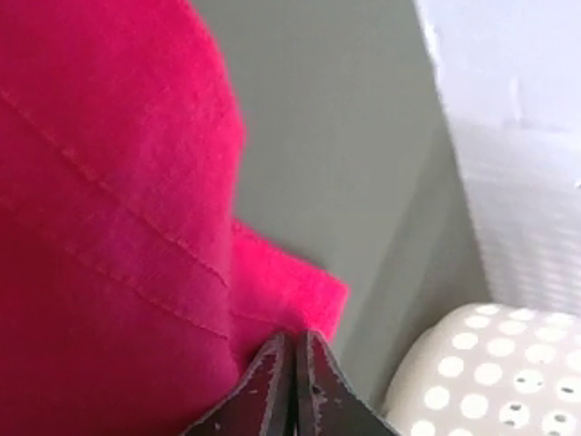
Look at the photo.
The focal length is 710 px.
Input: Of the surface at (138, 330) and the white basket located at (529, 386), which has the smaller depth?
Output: the surface at (138, 330)
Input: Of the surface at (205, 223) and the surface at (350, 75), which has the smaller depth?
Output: the surface at (205, 223)
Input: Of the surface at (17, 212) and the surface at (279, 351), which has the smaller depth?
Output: the surface at (17, 212)
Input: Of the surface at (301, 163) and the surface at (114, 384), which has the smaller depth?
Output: the surface at (114, 384)
